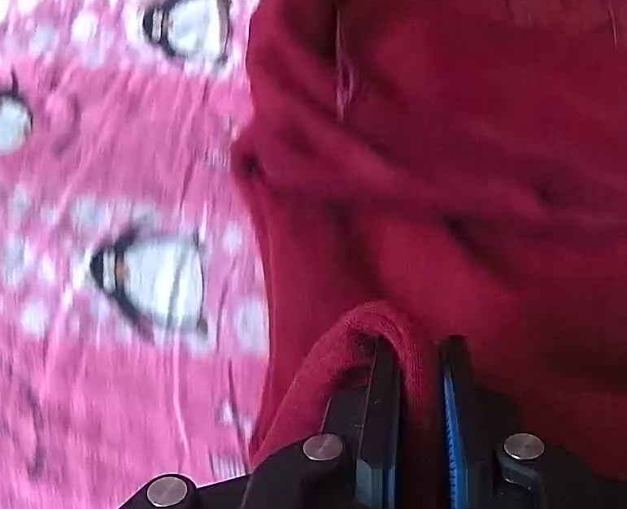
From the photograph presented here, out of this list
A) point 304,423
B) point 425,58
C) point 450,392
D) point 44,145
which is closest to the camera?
point 450,392

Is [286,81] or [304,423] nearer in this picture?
[304,423]

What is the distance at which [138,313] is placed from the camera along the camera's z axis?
0.197 meters

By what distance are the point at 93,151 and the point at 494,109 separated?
20.3 centimetres

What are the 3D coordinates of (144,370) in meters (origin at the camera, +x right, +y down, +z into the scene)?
(-0.069, 0.045, 0.188)

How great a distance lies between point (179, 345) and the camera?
0.196 metres

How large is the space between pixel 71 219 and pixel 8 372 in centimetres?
7.1

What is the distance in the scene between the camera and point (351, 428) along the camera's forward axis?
9.2cm

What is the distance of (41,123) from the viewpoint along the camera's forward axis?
0.214 meters

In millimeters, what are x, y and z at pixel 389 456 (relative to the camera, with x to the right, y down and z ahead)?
(12, 35, 81)

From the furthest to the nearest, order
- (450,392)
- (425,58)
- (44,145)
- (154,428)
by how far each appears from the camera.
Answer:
(425,58) > (44,145) > (154,428) > (450,392)

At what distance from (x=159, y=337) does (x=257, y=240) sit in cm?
6.2

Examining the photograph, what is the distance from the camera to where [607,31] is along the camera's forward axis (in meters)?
0.275

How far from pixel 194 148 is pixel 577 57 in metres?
0.225

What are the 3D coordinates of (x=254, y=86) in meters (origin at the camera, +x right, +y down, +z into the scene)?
(-0.031, -0.081, 0.234)

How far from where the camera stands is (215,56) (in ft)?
0.821

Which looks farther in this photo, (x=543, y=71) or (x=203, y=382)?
(x=543, y=71)

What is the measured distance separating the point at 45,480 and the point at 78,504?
0.016 metres

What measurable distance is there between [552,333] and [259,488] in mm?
184

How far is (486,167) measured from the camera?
0.758 ft

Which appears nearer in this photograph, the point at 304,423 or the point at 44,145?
the point at 304,423

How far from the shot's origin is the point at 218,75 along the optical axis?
0.248 m

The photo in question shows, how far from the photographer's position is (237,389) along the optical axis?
0.194m
